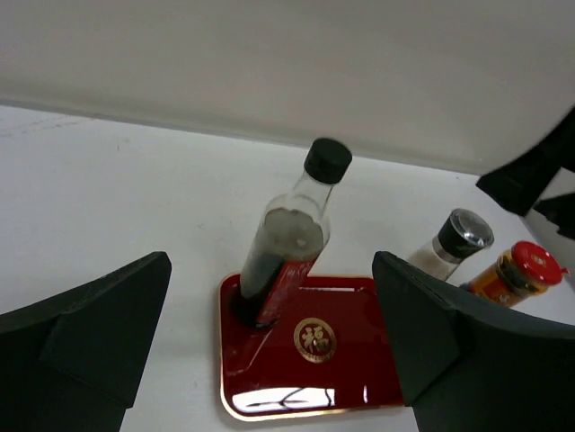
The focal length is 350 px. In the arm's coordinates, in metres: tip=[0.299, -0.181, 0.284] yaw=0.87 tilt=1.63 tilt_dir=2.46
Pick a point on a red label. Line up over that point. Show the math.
Red label: pixel (294, 272)
Going straight down, the gripper lands at: (192, 421)
Error right in the picture: about 0.060 m
Error up in the picture: about 0.095 m
Picture right, in the arm's axes = (cos(yaw), sin(yaw)) = (cos(0.87), sin(0.87)) = (0.645, 0.764)
Picture up, in the arm's axes = (-sin(yaw), cos(yaw)) = (-0.764, 0.645)
Move = error right * picture right + error up * picture up = 0.060 * (0.645, 0.764) + 0.095 * (-0.764, 0.645) = (-0.034, 0.107) m
Goal = tip + move = (0.299, -0.181) + (-0.034, 0.107) = (0.265, -0.074) m
Length of the move = sqrt((-0.034)^2 + 0.107^2) = 0.112 m
Lined up before moving (within 0.02 m)? 0.112 >= 0.02, so no
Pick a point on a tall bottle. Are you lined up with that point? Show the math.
Tall bottle: pixel (292, 236)
Going straight down, the gripper lands at: (192, 421)
Error right in the picture: about 0.047 m
Error up in the picture: about 0.106 m
Picture right, in the arm's axes = (cos(yaw), sin(yaw)) = (cos(0.87), sin(0.87)) = (0.645, 0.764)
Picture up, in the arm's axes = (-sin(yaw), cos(yaw)) = (-0.764, 0.645)
Move = error right * picture right + error up * picture up = 0.047 * (0.645, 0.764) + 0.106 * (-0.764, 0.645) = (-0.051, 0.104) m
Goal = tip + move = (0.299, -0.181) + (-0.051, 0.104) = (0.248, -0.077) m
Length of the move = sqrt((-0.051)^2 + 0.104^2) = 0.116 m
Lined up (within 0.02 m)? 0.116 >= 0.02, so no
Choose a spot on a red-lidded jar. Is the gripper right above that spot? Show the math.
Red-lidded jar: pixel (524, 272)
Going straight down, the gripper lands at: (192, 421)
Error right in the picture: about 0.368 m
Error up in the picture: about 0.160 m
Picture right, in the arm's axes = (cos(yaw), sin(yaw)) = (cos(0.87), sin(0.87)) = (0.645, 0.764)
Picture up, in the arm's axes = (-sin(yaw), cos(yaw)) = (-0.764, 0.645)
Move = error right * picture right + error up * picture up = 0.368 * (0.645, 0.764) + 0.160 * (-0.764, 0.645) = (0.115, 0.384) m
Goal = tip + move = (0.299, -0.181) + (0.115, 0.384) = (0.414, 0.203) m
Length of the move = sqrt(0.115^2 + 0.384^2) = 0.401 m
Lined up (within 0.02 m)? 0.401 >= 0.02, so no
